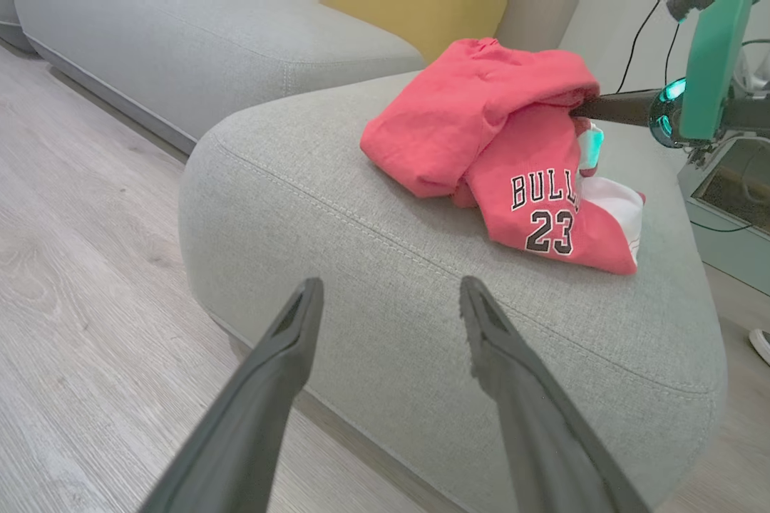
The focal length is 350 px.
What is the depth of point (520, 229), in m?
0.247
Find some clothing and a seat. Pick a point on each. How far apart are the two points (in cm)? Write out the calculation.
Clothing: pixel (509, 142), depth: about 26.4 cm
Seat: pixel (388, 298), depth: about 27.7 cm
Offset in the image plane: about 15.2 cm
Depth offset = 27.7 - 26.4 = 1.3 cm
Total distance = sqrt(offset in the image plane^2 + depth offset^2) = sqrt(15.2^2 + 1.3^2) = 15.3 cm
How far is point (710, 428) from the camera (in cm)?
22.7
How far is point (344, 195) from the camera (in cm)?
30.1
